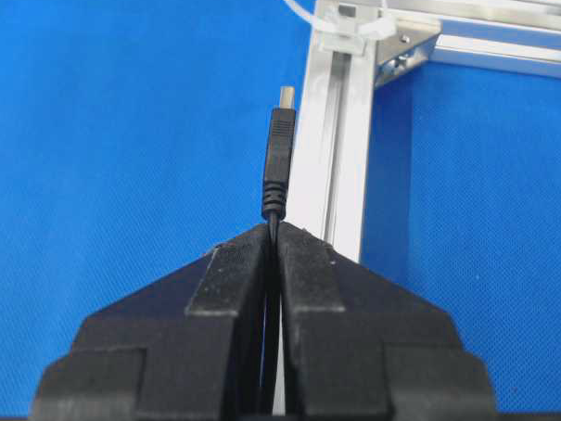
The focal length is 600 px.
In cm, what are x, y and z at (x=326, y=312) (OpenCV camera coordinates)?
(0.7, 1.6, 9.4)

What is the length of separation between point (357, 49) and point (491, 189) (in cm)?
8.0

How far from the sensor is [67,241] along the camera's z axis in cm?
23.5

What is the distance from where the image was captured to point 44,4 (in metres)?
0.302

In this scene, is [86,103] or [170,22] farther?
[170,22]

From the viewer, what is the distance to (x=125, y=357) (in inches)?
3.17

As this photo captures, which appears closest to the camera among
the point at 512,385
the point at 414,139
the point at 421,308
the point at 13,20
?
the point at 421,308

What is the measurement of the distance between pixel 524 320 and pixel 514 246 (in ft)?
0.101

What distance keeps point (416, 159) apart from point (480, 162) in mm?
27

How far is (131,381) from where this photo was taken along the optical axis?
3.06 inches

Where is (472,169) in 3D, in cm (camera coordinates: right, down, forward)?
(8.1, -1.7, 25.5)

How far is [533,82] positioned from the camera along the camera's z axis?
11.05 inches

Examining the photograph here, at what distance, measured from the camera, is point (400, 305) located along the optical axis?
9.7cm

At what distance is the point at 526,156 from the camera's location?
0.259 metres

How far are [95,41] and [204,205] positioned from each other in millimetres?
108

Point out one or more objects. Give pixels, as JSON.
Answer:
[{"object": "wire", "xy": [278, 148]}]

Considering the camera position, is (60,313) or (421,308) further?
(60,313)

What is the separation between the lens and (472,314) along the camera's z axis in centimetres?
22.2
